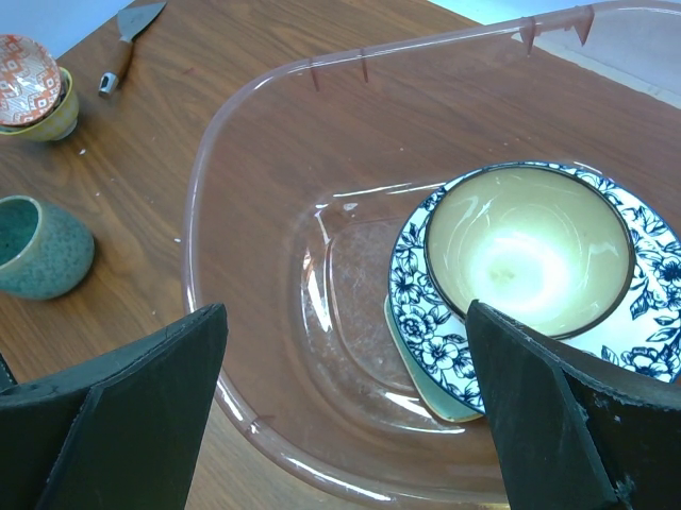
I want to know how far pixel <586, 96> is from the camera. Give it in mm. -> Roughly 466 mm from the viewpoint.
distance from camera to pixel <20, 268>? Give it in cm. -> It's roughly 41.3 cm from the lens.
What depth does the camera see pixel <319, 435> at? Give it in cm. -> It's 37.2 cm away.
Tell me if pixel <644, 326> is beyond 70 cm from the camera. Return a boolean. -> False
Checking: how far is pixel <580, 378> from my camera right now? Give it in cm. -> The camera is 7.9 cm from pixel <580, 378>.
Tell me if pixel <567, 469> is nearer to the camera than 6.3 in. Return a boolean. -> True
